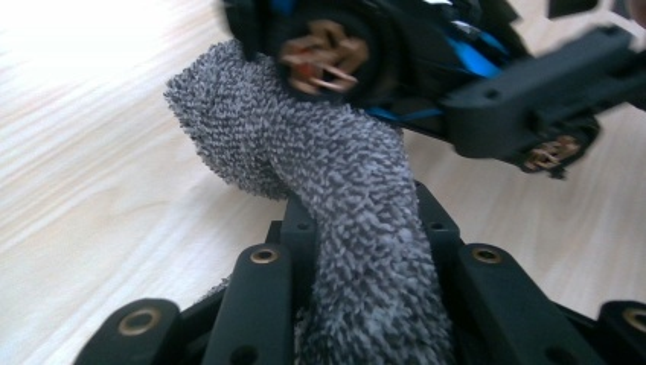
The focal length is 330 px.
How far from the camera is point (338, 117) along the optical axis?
8.4cm

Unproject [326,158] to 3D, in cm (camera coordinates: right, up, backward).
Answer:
(0.1, 0.6, -8.1)

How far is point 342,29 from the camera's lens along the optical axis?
7.9cm

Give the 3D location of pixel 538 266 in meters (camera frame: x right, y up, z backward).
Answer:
(0.117, -0.046, -0.178)

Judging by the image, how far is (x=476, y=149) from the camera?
3.52 inches

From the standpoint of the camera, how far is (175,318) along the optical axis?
0.059 m

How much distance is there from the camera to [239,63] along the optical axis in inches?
3.88

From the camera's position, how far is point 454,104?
81 millimetres

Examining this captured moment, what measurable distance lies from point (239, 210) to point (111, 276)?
0.191ft

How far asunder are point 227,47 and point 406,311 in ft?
0.290

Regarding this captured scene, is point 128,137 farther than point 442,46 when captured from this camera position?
Yes

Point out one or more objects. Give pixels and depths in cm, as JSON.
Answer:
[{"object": "grey fuzzy cloth", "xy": [335, 183], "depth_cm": 7.8}]

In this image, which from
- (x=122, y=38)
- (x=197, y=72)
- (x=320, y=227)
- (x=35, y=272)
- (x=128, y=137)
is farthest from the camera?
(x=122, y=38)

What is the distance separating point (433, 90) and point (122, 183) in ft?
0.461

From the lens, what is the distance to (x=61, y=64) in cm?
17.3

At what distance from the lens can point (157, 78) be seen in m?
0.181

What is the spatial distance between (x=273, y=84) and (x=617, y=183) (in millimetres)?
245

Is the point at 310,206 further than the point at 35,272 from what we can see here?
No
